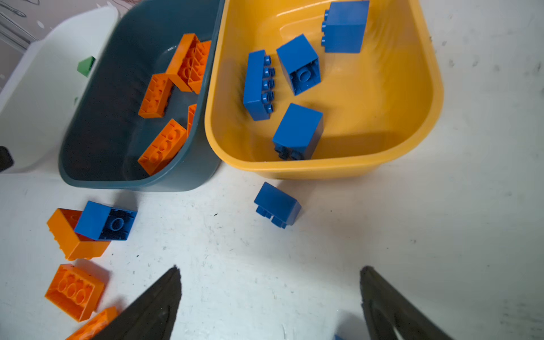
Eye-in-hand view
How far away from the viewer does the yellow tub at pixel 382,102 sit in mm? Roughly is fine. Return JSON.
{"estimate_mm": 183}
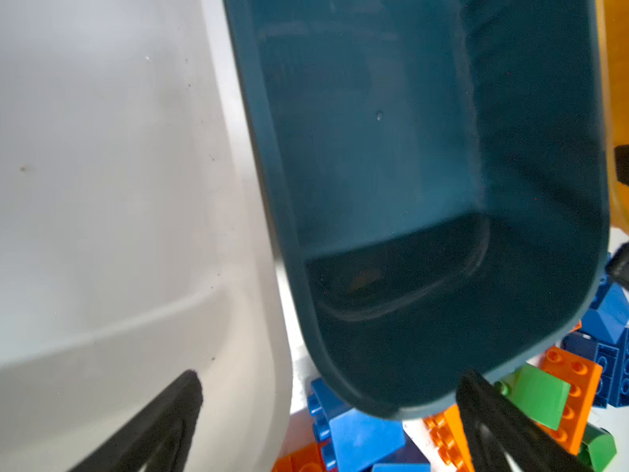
How far away from the viewer does the white tub at pixel 115,205 sit in mm? Roughly is fine. Return JSON.
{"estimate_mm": 121}
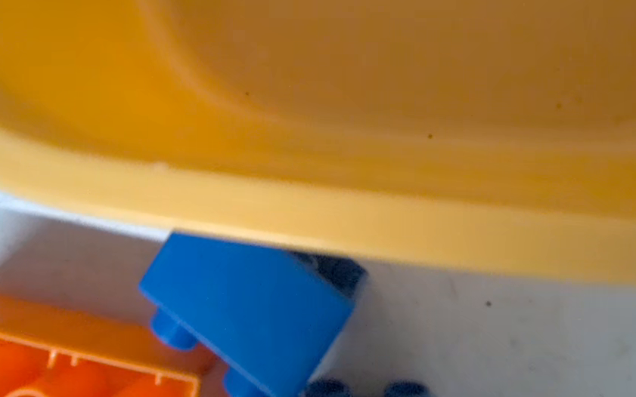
How far away from the viewer does the yellow tub at pixel 348,222 sit in mm? Roughly is fine. Return JSON.
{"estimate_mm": 47}
